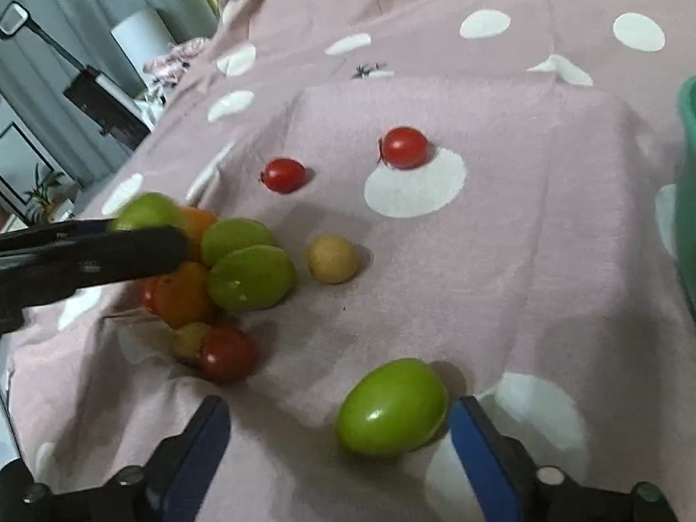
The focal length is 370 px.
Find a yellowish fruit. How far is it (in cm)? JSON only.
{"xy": [330, 257], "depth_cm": 18.9}
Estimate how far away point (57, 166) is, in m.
1.711
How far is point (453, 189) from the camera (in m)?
0.211
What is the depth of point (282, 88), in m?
0.401
